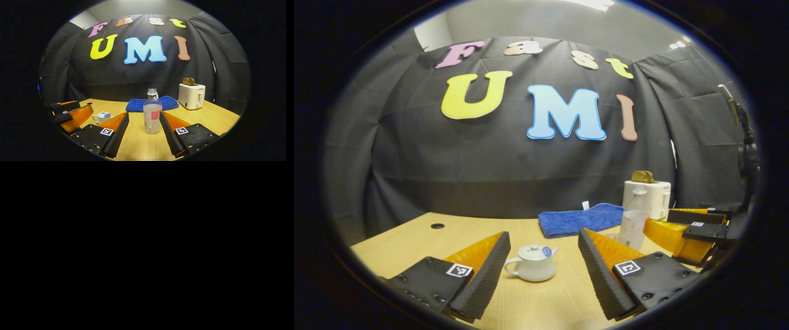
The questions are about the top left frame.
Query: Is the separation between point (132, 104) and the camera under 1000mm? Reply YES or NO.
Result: YES.
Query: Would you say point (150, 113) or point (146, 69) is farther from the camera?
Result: Point (146, 69).
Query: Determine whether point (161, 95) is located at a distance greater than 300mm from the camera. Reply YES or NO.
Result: YES.
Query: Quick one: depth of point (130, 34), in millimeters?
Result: Approx. 542mm.
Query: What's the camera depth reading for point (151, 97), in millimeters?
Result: Approx. 195mm.
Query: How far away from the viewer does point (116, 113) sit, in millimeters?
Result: Approx. 368mm.
